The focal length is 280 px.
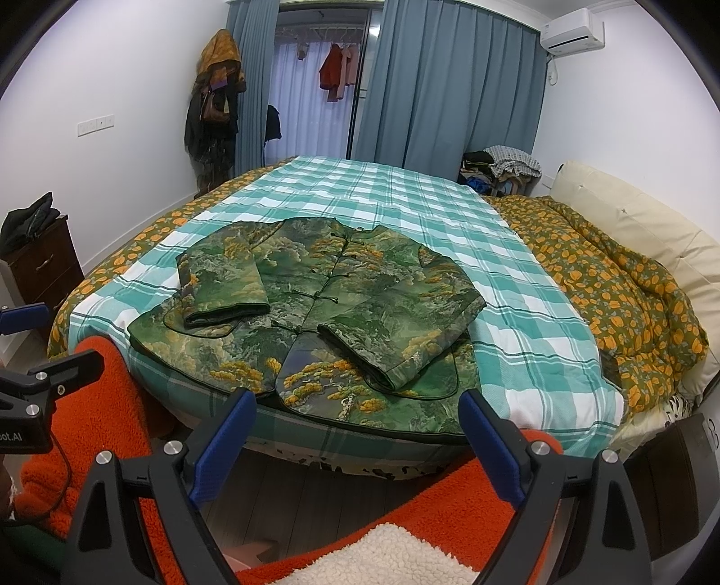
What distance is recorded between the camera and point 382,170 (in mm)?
1668

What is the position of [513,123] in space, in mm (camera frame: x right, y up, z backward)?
(1659, 1939, -2012)

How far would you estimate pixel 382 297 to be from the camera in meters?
0.464

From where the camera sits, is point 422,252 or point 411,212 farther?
point 411,212

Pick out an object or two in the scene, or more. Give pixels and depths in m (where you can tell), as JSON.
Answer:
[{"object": "coat rack", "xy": [216, 99], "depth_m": 1.678}, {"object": "orange-flowered quilt", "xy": [621, 279]}, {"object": "cream headboard", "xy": [639, 225]}]

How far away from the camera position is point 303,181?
3.897ft

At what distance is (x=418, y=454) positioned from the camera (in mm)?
351

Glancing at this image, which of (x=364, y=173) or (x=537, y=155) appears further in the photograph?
(x=537, y=155)

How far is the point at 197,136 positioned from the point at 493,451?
2855 mm

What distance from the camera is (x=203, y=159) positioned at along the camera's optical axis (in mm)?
2067

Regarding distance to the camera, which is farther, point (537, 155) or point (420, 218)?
point (537, 155)

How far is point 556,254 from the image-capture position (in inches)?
34.71

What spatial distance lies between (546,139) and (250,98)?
9.660 feet

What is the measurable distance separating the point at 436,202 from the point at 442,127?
1481mm

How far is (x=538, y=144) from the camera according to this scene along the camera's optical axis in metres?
1.961

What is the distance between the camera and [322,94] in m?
3.057

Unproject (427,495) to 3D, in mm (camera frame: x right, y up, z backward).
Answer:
(80, -198, -242)

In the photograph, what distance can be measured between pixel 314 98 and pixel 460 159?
2.452m
